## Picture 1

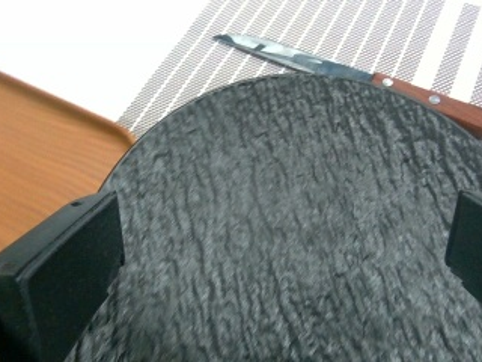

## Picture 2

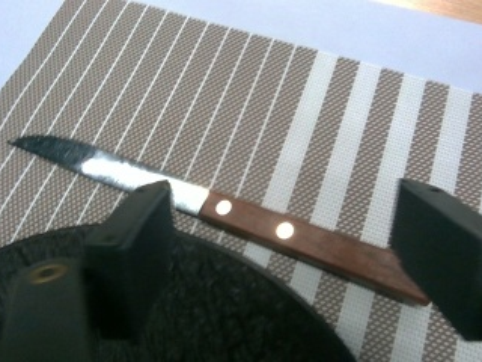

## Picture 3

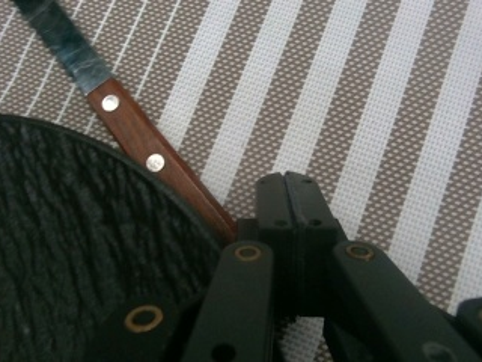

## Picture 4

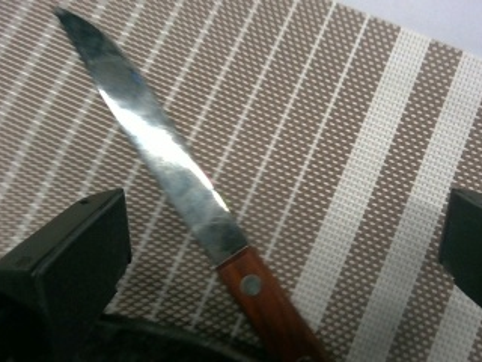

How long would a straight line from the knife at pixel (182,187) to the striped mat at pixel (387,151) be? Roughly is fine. 7 centimeters
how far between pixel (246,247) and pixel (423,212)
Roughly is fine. 6 centimeters
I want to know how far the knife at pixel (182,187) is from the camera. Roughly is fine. 11 centimeters
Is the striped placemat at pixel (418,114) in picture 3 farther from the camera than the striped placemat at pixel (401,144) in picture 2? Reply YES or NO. NO
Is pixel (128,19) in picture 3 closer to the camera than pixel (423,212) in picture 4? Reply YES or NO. NO
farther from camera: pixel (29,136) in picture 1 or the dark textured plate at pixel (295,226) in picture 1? pixel (29,136) in picture 1
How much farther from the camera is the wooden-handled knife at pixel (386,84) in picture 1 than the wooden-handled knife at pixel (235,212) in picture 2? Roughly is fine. 5 centimeters
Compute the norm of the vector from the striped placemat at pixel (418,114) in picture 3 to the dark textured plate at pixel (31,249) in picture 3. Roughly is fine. 14 centimeters
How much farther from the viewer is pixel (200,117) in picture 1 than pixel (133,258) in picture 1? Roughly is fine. 2 centimeters
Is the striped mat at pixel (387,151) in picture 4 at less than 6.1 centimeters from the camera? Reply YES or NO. NO
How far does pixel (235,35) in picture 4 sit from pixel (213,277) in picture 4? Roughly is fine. 8 centimeters
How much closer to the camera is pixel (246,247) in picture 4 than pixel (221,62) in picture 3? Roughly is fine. 2 centimeters
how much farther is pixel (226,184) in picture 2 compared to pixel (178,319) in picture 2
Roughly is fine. 3 centimeters
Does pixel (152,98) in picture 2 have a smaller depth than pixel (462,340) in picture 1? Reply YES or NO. NO
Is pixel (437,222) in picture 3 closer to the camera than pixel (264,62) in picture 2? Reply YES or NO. YES
